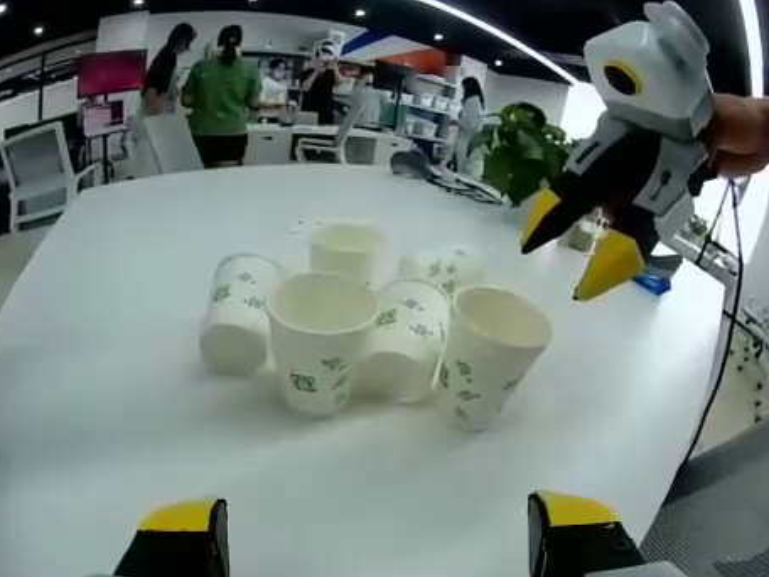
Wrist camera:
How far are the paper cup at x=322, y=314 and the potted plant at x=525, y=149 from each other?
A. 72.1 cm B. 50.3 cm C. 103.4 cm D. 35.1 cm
A.
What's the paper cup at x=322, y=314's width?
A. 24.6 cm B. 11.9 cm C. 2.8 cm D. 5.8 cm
D.
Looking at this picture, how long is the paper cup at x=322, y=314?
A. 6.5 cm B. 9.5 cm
B.
